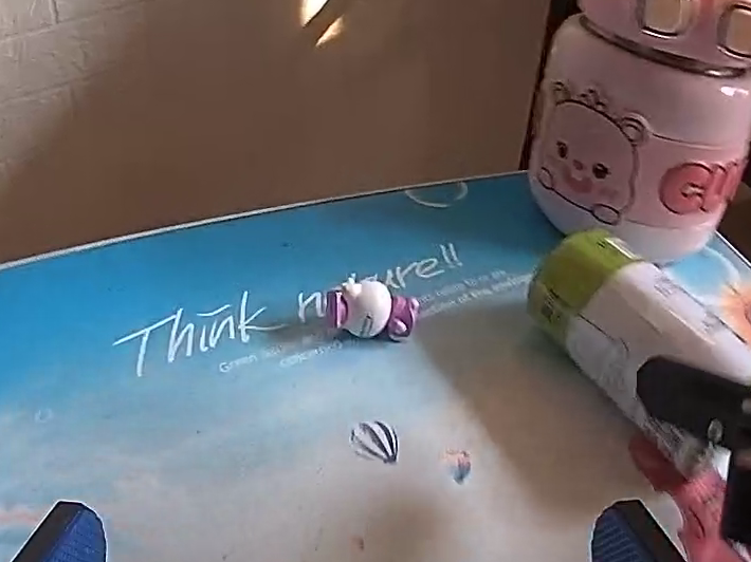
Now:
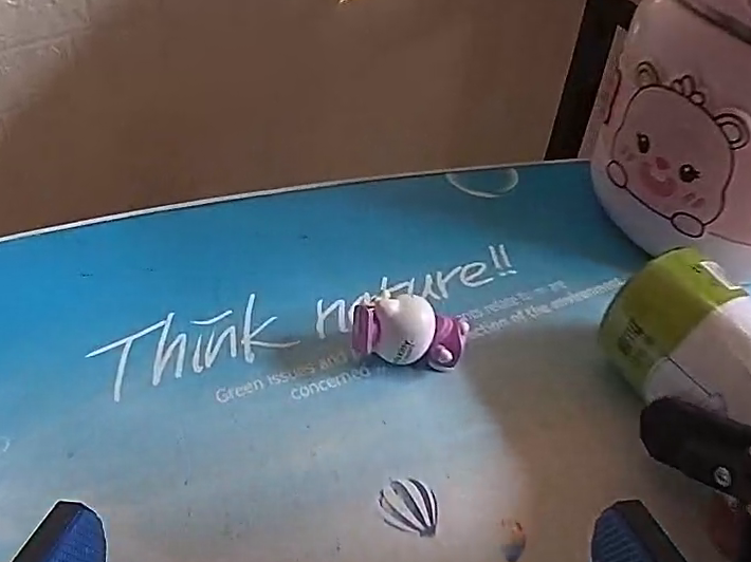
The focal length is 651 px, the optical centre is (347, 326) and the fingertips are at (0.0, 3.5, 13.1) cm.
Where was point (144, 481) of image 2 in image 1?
[165, 434]
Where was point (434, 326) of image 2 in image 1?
[390, 304]
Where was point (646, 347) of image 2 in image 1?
[563, 309]
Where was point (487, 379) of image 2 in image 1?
[436, 345]
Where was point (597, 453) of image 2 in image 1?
[529, 395]
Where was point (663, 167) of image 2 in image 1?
[580, 168]
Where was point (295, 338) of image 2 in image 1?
[282, 322]
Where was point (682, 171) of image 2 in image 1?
[595, 170]
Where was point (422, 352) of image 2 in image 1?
[382, 325]
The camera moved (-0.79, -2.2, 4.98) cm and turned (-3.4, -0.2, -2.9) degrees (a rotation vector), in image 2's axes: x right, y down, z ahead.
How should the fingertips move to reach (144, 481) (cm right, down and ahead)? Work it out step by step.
Match in image 1: (165, 434)
Lens distortion: small
Corrected for the turn = (165, 434) rotated by (3.4, 0.2, 2.9) degrees = (165, 385)
Shift in y = 385 - 481 = -96 px
Pixels from centre = 385 - 326 = 59 px
Depth = (focal length * move down - pixels from centre * move ahead) / shift = (651 * (-2.2) - 59 * 4.98) / (-96) = (-1432.2 - 293.82) / (-96) = -1726.02 / (-96) = 18.0 cm
Right of the camera ~ -5.9 cm
Down from the camera ~ 4.5 cm
From the fingertips = (right, down, depth) - fingertips = (-5.9, 4.5, 18.0) - (0.0, 3.5, 13.1) = (-5.9, 1.0, 4.9) cm
Between the fingers? no
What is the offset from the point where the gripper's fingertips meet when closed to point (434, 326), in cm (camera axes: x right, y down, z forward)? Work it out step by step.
Match in image 1: (390, 304)
Lens distortion: small
Corrected for the turn = (390, 304) rotated by (3.4, 0.2, 2.9) degrees = (394, 267)
Shift in y = 267 - 326 = -59 px
Pixels from centre = 267 - 326 = -59 px
Depth = (focal length * move down - pixels from centre * move ahead) / shift = (651 * (-2.2) - (-59) * 4.98) / (-59) = (-1432.2 - (-293.82)) / (-59) = -1138.38 / (-59) = 19.3 cm
Right of the camera = (x - centre x) * depth / focal length = (434 - 347) * 19.3 / 651 = 2.6 cm
Down from the camera = (y - centre y) * depth / focal length = (326 - 326) * 19.3 / 651 = 0.0 cm
From the fingertips = (right, down, depth) - fingertips = (2.6, 0.0, 19.3) - (0.0, 3.5, 13.1) = (2.6, -3.5, 6.2) cm
Between the fingers? no
